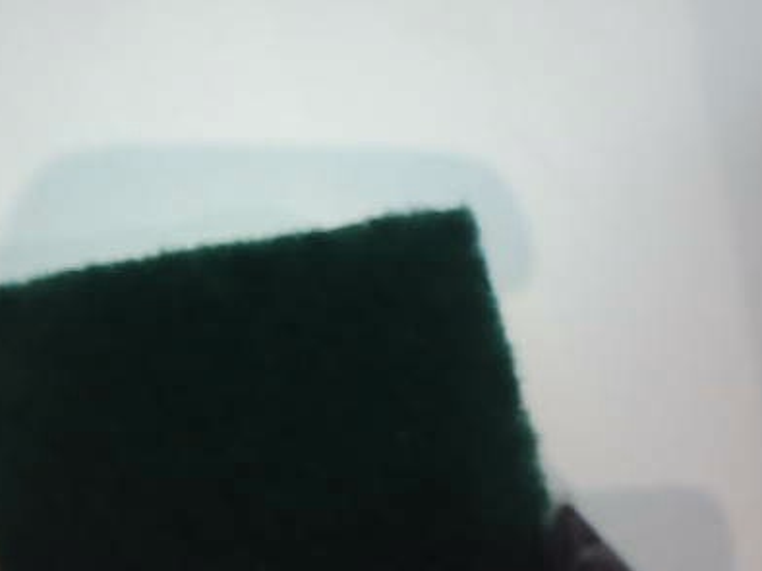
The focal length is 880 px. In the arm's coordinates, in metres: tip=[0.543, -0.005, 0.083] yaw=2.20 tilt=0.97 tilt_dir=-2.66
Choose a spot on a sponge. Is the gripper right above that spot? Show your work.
Sponge: pixel (246, 444)
Where the gripper would land: (250, 541)
Offset right in the picture ≈ -0.002 m
Offset up in the picture ≈ 0.010 m
Picture right, in the arm's axes = (cos(yaw), sin(yaw)) = (cos(2.20), sin(2.20)) = (-0.589, 0.808)
Picture up, in the arm's axes = (-sin(yaw), cos(yaw)) = (-0.808, -0.589)
Move = offset right × picture right + offset up × picture up = -0.002 × (-0.589, 0.808) + 0.010 × (-0.808, -0.589) = (-0.007, -0.008) m
New position = tip + move = (0.543, -0.005) + (-0.007, -0.008) = (0.536, -0.013) m
Length of the move = √((-0.007)² + (-0.008)²) = 0.011 m
Lined up (within 0.02 m)? 0.011 < 0.02, so yes
